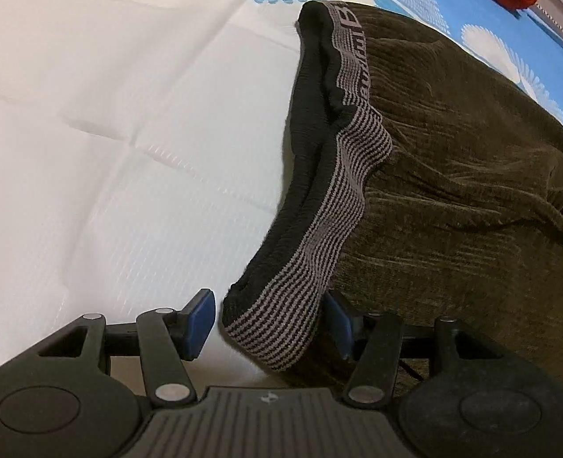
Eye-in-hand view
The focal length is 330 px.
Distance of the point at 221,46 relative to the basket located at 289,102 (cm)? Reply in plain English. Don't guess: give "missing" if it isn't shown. missing
At which pixel can you see the grey striped elastic waistband, and how far away, in cm? Don't guess: give "missing" if it isn't shown. 325,209, 15.7 cm
From the camera, how far is the point at 146,357 (cm)? Reply in plain English. The point at 146,357 is at a depth of 7.4 cm.
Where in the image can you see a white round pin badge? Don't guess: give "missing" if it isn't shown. missing
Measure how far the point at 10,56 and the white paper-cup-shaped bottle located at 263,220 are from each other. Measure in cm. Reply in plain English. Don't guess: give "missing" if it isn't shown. missing
